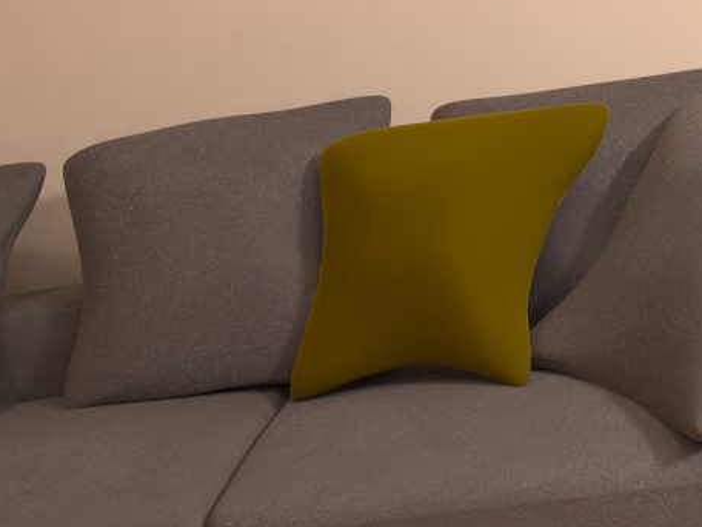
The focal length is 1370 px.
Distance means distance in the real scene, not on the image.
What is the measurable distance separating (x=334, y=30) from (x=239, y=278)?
0.88 metres

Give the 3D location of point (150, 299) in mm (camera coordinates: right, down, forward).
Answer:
(-425, 77, 2892)

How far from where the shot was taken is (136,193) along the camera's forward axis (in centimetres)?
296

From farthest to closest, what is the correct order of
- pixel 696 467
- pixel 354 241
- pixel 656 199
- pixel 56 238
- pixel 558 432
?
pixel 56 238, pixel 354 241, pixel 656 199, pixel 558 432, pixel 696 467

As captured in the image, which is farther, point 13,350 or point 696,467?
point 13,350

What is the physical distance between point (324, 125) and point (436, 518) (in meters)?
1.15

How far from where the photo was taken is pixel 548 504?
6.79 ft

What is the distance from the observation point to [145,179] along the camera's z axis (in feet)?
9.73

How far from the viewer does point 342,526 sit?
83.8 inches

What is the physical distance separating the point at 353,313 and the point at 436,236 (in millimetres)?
244

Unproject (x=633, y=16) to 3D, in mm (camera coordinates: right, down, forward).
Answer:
(683, -596, 3321)

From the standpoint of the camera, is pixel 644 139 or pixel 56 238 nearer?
pixel 644 139

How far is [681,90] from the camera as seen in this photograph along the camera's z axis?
8.77ft

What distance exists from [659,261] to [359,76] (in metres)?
1.36

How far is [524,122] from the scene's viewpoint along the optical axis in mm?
2591

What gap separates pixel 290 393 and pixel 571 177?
0.80 meters

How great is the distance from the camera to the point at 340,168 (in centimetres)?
275

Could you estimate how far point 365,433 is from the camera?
238 cm

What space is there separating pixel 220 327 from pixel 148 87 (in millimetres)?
937

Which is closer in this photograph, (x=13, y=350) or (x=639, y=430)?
(x=639, y=430)

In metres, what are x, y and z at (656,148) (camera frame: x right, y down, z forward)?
(0.57, -0.21, 2.53)

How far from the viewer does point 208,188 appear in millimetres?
2910

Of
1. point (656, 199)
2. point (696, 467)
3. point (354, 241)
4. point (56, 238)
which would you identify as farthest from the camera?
point (56, 238)
